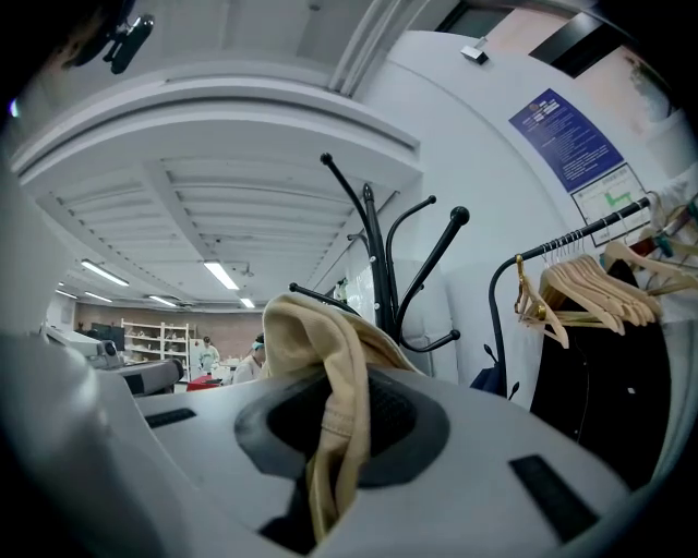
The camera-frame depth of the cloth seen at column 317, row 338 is 3.5 in.
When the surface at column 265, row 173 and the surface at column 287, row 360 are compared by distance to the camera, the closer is the surface at column 287, row 360.
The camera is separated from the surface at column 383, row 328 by 11.0 in.
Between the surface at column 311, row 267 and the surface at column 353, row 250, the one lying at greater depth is the surface at column 311, row 267.
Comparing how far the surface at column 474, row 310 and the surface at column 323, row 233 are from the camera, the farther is the surface at column 323, row 233.
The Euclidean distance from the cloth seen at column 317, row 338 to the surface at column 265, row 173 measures 59.2 in.
